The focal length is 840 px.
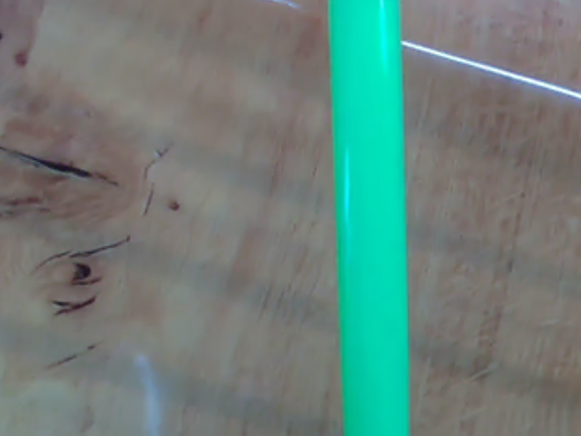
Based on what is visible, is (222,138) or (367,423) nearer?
(367,423)

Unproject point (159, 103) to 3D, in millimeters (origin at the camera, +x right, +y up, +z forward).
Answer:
(-47, 41, 313)

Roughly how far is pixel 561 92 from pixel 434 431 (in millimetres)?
134

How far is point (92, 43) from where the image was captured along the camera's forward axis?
0.316 metres

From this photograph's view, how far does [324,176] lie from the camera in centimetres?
30.9

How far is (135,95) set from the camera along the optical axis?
313 mm

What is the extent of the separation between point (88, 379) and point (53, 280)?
3.7 cm

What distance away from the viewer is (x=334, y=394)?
11.79 inches

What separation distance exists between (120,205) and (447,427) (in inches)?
5.58

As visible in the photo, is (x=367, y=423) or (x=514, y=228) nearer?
(x=367, y=423)

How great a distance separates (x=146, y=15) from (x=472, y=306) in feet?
0.519

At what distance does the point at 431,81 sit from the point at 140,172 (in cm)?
11.1

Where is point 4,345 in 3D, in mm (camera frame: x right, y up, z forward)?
(-98, -44, 305)

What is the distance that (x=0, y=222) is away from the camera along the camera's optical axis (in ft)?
1.016

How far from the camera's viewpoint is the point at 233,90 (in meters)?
0.313

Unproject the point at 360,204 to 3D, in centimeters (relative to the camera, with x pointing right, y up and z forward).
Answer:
(1.2, 0.2, 13.9)

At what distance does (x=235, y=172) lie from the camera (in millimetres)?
310

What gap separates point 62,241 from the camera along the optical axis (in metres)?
0.308

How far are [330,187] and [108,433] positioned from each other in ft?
0.381

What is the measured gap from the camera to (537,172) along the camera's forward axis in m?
0.306
